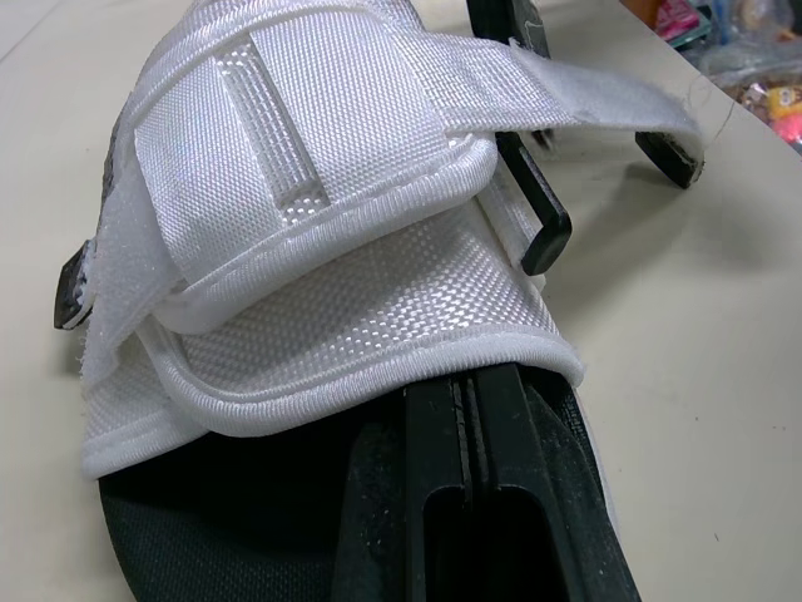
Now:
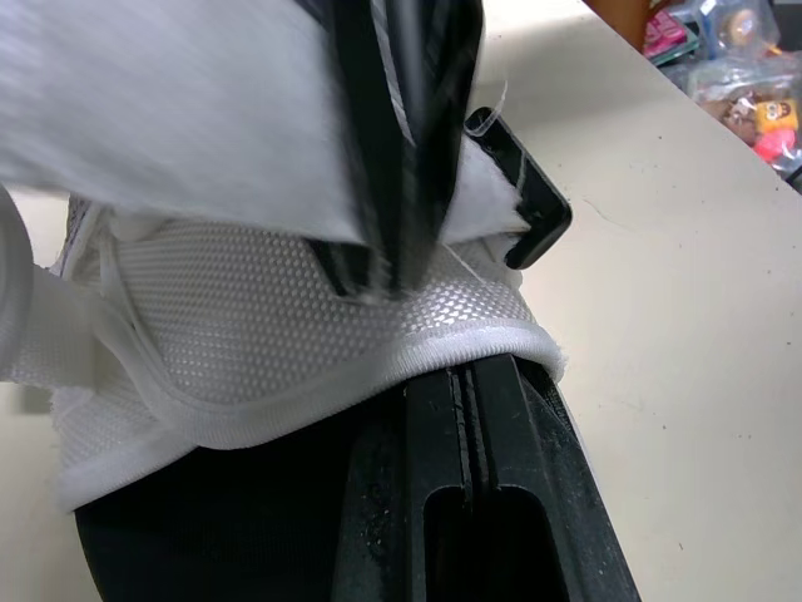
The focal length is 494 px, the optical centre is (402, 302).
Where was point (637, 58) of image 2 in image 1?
[656, 39]
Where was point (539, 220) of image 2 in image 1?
moved
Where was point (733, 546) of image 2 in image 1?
[767, 518]
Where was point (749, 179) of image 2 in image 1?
[775, 159]
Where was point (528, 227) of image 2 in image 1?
moved
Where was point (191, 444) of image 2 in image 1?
on the gripper
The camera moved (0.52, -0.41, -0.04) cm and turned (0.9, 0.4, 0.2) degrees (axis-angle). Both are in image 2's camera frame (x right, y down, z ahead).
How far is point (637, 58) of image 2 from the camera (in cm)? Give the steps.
Same point in image 1: (656, 39)
Lens distortion: small
Corrected for the turn = (656, 39) rotated by (-0.9, -0.4, -0.2) degrees = (649, 49)
Disparity in x = 649 - 637 = 12 px
Pixels from centre = 649 - 402 = 247 px
Depth = (focal length * move right - pixels from centre * move ahead) / disparity = (494 * 0.52 - 247 * (-0.04)) / 12 = (256.88 - (-9.88)) / 12 = 266.76 / 12 = 22.2 cm
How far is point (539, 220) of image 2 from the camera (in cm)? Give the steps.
Same point in image 1: it moved, so can't triangulate
Estimated depth ~ 8.3 cm
